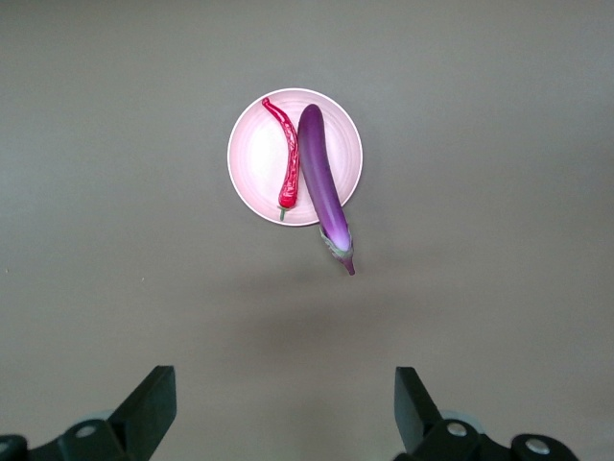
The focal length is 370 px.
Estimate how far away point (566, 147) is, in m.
0.555
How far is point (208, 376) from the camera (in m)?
0.616
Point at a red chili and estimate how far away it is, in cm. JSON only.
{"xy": [289, 192], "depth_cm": 55.2}
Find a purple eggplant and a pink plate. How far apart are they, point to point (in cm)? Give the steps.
Purple eggplant: pixel (312, 139), depth ~ 51.0 cm
Pink plate: pixel (256, 144), depth ~ 55.4 cm
Gap in the image plane ~ 8.3 cm
Depth gap = 55.4 - 51.0 = 4.4 cm
Total distance = sqrt(gap in the image plane**2 + depth gap**2) = sqrt(8.3**2 + 4.4**2) = 9.4 cm
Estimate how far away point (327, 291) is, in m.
0.592
